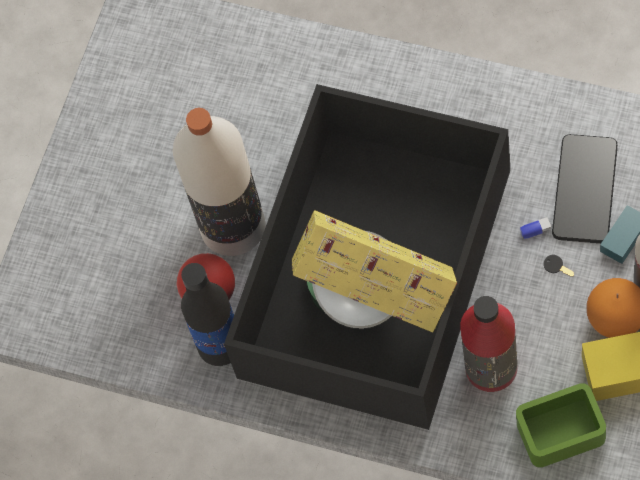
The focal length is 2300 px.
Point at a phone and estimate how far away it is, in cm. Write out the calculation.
Position in the image: (584, 188)
Edges: (557, 186), (612, 191)
Span in the image = √((612 - 557)² + (191 - 186)²) = 55 px
True span ≈ 7.2 cm
Distance from the camera = focal length · true span / span in the image = 2300 · 7.2 / 55 = 301.1 cm
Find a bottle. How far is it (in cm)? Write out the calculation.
Position in the image: (219, 183)
Edges: (186, 192), (250, 170)
Span in the image = √((250 - 186)² + (192 - 170)²) = 68 px
True span ≈ 8.6 cm
Distance from the camera = focal length · true span / span in the image = 2300 · 8.6 / 68 = 290.9 cm
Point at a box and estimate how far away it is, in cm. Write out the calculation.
Position in the image: (373, 271)
Edges: (300, 241), (447, 302)
Span in the image = √((447 - 300)² + (302 - 241)²) = 159 px
True span ≈ 19.7 cm
Distance from the camera = focal length · true span / span in the image = 2300 · 19.7 / 159 = 285.0 cm
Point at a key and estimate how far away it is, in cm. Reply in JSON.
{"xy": [556, 265], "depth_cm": 299.7}
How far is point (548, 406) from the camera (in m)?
2.90
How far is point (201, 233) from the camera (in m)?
3.04
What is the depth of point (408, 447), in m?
2.92
